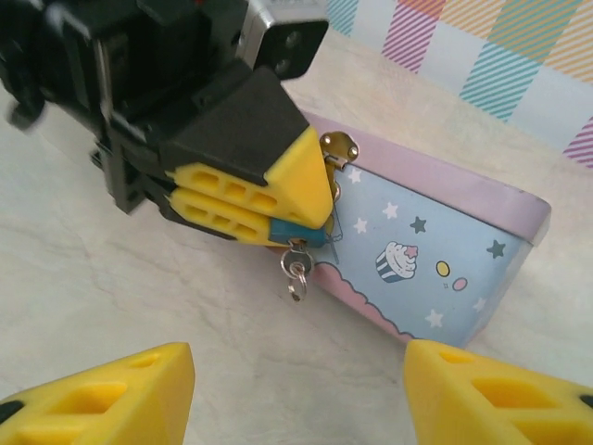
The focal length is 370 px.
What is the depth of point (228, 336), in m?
0.243
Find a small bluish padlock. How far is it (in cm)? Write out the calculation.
Position in the image: (298, 233)
Opposite edges: (271, 229), (326, 239)
Size in pixels = √((326 − 271)² + (239 − 229)²) = 56 px
Actual size ≈ 2.4 cm
Depth = focal length × actual size / size in pixels = 370 × 2.4 / 56 = 15.9 cm
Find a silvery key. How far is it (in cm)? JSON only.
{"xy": [296, 264], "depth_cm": 15.4}
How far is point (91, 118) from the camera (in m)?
0.139
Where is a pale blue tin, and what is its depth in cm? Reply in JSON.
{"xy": [435, 250], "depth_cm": 14.7}
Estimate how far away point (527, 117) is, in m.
0.509
